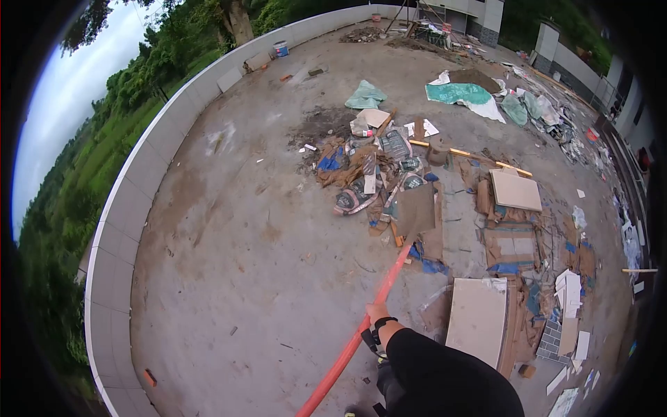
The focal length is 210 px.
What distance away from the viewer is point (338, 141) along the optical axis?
1967 millimetres

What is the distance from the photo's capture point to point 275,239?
1.59 m

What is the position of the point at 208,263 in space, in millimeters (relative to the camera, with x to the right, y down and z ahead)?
(-1122, 446, 1561)

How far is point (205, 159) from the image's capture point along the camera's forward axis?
229.3 cm

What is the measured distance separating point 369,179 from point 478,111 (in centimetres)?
199.1

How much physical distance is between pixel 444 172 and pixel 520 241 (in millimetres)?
937

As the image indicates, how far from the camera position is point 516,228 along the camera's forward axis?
135.1 cm

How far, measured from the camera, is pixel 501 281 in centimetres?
104.6

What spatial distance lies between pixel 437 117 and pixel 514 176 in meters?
1.08

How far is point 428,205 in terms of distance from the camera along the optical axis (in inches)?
41.77

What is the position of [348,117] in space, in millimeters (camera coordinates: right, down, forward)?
(116, -1032, 2179)

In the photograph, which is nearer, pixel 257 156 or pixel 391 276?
pixel 391 276

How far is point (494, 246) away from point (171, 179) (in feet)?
12.10

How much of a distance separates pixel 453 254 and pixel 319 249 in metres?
0.97

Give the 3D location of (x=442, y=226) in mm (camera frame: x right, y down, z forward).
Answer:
(780, 111, 1470)

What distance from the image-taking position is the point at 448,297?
1.18 meters

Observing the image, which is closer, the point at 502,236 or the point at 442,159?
the point at 502,236

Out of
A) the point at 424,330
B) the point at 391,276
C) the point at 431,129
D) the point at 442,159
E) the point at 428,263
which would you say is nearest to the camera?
the point at 391,276

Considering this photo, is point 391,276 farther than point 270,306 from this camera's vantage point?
No

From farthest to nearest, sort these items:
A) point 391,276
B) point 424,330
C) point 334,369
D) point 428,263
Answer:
point 428,263 > point 424,330 > point 391,276 > point 334,369

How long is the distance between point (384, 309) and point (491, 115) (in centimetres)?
281.1

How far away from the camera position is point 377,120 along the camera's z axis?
2.07m

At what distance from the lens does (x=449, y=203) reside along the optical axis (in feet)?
5.14
